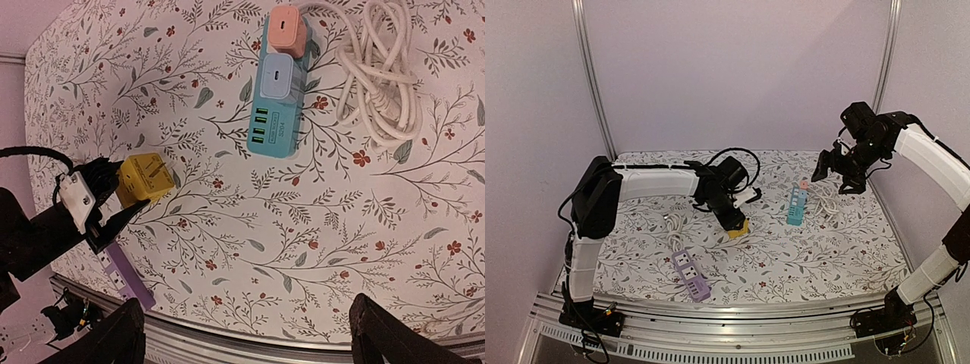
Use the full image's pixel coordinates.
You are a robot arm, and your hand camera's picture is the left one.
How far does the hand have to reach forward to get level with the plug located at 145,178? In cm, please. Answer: Around 22.6 centimetres to go.
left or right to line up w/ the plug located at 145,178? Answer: The plug located at 145,178? left.
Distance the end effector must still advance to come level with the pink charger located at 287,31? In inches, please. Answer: About 6.9 inches, forward only.
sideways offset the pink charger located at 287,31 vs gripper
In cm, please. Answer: I'd say 3.9 centimetres right.
